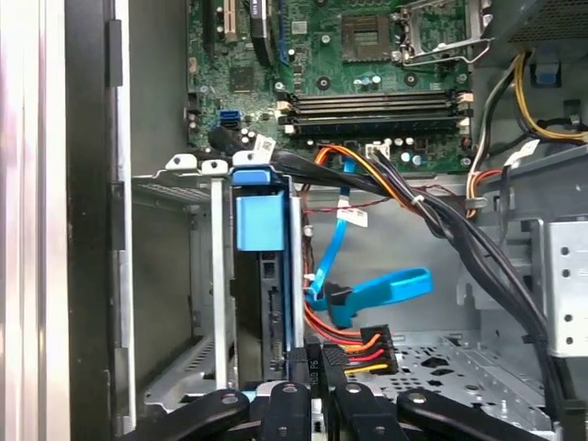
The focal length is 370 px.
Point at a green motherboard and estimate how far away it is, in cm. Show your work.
Position in the image: (333, 46)
Opposite edges: (188, 86), (469, 86)
Span in the image = 469 − 188 = 281 px
Real span ≈ 24.3 cm
Distance from the camera = focal length × real span ÷ span in the image = 370 × 24.3 ÷ 281 = 32.0 cm
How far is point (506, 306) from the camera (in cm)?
20.0
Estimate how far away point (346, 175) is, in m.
0.256
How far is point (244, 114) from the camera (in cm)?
31.8
